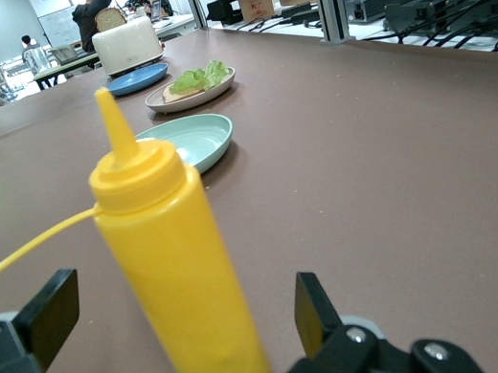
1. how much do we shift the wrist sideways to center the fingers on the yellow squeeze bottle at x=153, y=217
1.2 cm left
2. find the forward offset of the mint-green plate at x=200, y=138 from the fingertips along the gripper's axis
approx. 37.7 cm
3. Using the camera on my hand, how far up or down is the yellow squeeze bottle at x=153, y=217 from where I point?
3.6 cm up
